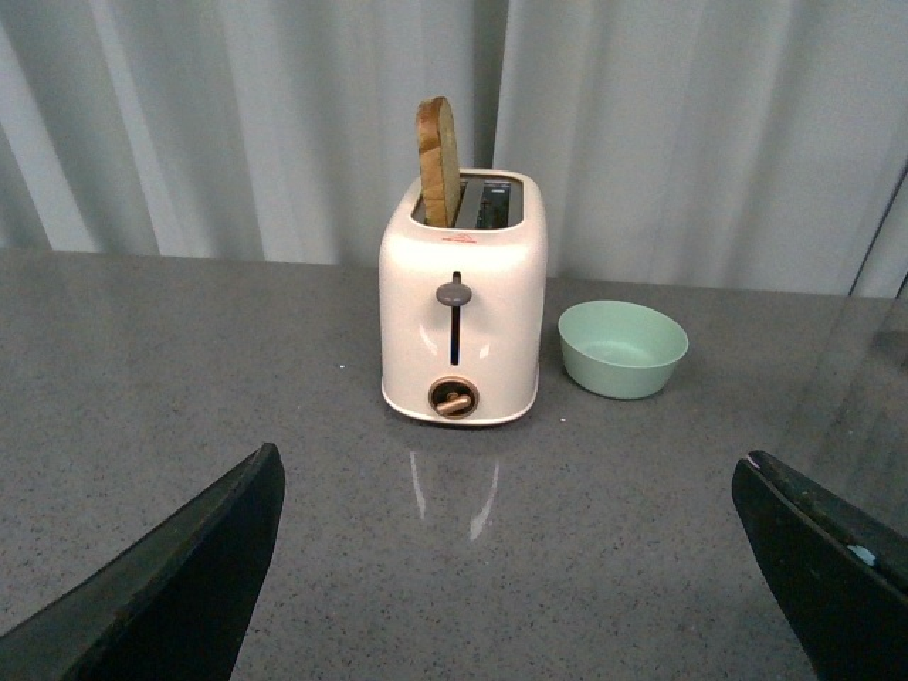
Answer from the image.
Prompt: Is the arm lined up on the toaster, give or take 2 inches? Write 1 for yes and 0 for no.
Response: 0

Prompt: How much further along its pointing direction must the tool tip go to reach the level of the toaster? [inches] Number only.
Response: 10.5

